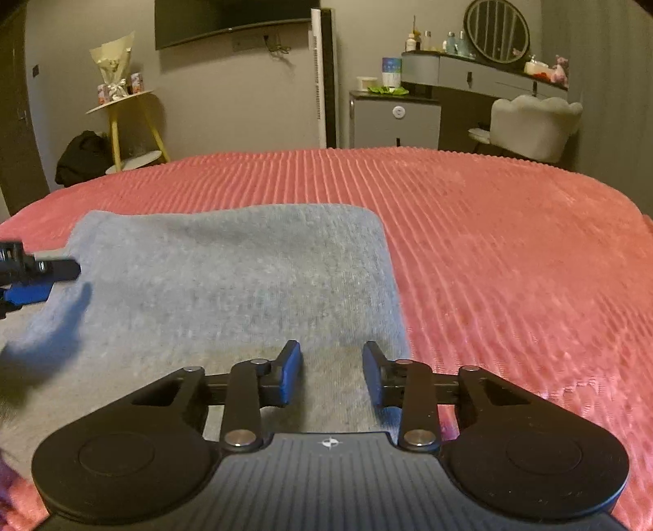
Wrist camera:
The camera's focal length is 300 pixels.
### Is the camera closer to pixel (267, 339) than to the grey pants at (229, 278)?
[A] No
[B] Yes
B

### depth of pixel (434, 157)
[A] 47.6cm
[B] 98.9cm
A

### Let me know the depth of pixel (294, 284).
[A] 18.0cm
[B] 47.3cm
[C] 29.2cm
A

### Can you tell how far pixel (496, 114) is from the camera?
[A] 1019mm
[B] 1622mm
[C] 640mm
A

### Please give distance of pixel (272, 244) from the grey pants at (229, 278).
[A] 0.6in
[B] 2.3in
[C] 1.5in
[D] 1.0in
C

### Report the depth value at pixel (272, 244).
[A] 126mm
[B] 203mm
B

